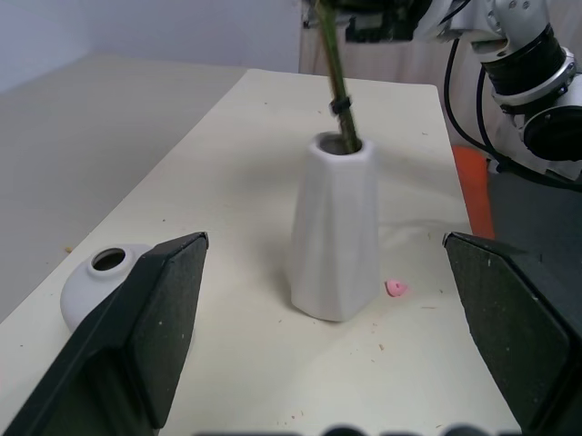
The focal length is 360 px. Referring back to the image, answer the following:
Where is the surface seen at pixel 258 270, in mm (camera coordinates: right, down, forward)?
(-29, 45, 319)

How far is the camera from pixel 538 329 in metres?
0.07

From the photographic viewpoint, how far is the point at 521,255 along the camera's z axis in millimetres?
77

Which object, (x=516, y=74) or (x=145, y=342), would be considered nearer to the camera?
(x=145, y=342)

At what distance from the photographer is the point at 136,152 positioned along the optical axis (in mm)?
474

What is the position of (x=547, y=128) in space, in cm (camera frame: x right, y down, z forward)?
(22.9, -8.1, 31.5)

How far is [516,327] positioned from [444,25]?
0.26 metres

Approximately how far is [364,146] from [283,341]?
0.507ft

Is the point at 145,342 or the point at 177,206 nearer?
the point at 145,342

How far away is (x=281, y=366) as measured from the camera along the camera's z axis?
25.6 centimetres

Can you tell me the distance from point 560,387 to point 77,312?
0.24 m

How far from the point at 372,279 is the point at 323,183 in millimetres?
97

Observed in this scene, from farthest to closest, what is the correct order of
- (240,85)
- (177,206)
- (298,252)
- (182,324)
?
(240,85), (177,206), (298,252), (182,324)

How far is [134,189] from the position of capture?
1.350 ft

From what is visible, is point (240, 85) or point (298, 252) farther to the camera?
point (240, 85)

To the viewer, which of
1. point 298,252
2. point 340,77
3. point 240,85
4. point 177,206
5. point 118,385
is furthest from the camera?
point 240,85

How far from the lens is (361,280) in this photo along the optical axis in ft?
0.89

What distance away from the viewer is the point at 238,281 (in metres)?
0.31

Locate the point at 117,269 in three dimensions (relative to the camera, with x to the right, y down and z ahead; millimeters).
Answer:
(-104, 30, 215)

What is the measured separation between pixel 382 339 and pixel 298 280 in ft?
0.26

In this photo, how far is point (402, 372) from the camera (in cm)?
25.5

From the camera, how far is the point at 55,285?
304 mm

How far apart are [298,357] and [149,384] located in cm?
21.3
